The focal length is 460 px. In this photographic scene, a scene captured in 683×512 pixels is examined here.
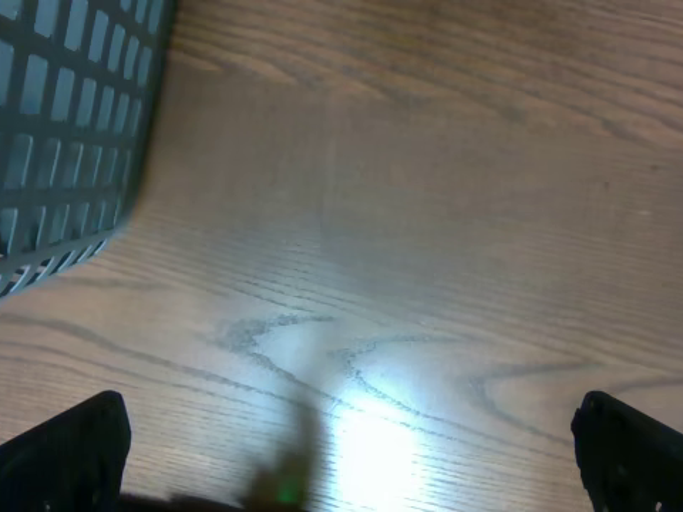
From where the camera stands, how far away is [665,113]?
0.354m

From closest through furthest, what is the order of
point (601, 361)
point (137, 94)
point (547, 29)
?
point (137, 94) < point (547, 29) < point (601, 361)

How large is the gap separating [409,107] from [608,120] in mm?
156

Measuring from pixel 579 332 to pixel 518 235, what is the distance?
0.097 meters

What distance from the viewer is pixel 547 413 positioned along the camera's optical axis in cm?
39.2

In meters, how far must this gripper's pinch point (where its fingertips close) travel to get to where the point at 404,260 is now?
0.293

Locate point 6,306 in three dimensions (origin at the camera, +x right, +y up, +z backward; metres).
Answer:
(-0.297, -0.045, -0.409)

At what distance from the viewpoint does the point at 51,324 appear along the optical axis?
0.409 m

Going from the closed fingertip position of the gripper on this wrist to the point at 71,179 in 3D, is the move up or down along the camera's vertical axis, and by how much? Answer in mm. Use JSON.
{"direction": "up", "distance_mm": 78}

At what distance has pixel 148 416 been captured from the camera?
415 mm

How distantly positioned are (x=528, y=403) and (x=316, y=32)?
35.3cm

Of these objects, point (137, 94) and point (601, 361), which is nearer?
point (137, 94)

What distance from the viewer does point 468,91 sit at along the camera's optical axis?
36.1cm

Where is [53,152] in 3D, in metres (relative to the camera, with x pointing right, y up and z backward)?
(-0.150, 0.054, -0.240)

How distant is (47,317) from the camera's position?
40.8cm

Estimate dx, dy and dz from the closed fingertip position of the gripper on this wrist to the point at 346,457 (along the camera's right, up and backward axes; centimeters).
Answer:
(0.4, -14.5, -31.3)

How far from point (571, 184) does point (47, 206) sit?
0.363 m

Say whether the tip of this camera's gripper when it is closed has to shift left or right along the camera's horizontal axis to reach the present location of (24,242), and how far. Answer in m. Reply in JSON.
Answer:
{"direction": "left", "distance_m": 0.165}

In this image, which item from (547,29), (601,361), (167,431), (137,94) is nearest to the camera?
(137,94)

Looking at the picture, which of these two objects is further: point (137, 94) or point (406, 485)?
point (406, 485)

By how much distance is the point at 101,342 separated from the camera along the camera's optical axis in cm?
40.8

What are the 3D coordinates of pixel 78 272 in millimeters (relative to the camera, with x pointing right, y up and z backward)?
(-227, -14, -401)

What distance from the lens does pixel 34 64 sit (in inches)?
8.09

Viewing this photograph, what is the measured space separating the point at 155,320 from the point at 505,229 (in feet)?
1.005

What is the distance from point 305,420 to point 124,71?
30.4 centimetres

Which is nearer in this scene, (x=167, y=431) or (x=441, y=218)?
(x=441, y=218)

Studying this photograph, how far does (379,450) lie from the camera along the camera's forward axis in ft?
1.330
